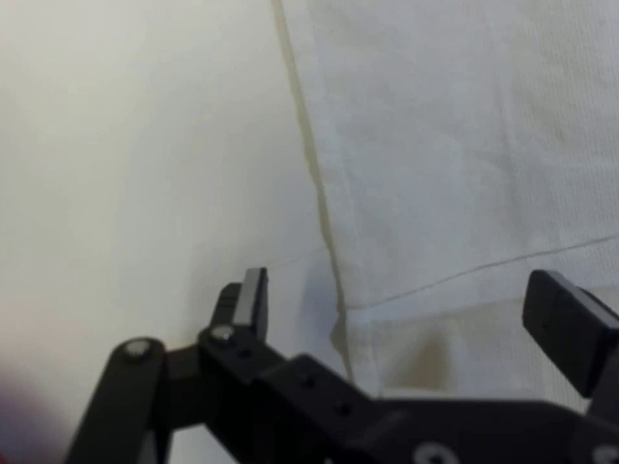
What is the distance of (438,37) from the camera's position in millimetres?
176

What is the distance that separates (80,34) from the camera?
0.588ft

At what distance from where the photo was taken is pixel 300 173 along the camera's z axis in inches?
7.24

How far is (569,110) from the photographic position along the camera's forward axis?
178mm

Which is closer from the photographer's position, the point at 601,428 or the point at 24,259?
the point at 601,428

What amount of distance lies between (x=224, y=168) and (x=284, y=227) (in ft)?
0.107

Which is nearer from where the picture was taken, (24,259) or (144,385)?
(144,385)

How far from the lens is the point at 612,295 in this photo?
186 mm

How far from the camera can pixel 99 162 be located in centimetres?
18.6

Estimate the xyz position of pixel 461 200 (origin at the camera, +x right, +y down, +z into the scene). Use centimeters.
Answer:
(5.9, -1.2, 18.3)

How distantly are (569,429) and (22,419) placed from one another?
0.211 m

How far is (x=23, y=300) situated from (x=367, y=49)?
0.560ft

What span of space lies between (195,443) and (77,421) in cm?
5.1

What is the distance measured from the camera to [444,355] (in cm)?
19.2

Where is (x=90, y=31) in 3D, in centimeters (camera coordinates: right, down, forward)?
(-8.3, -7.6, 17.9)

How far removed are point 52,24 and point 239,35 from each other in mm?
71

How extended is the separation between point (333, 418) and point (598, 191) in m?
0.152

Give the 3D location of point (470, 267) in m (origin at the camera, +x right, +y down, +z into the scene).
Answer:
(0.063, 0.014, 0.187)

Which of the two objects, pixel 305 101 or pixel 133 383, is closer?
pixel 133 383

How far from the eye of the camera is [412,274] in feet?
0.615

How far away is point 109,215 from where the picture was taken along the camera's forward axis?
18.9 centimetres
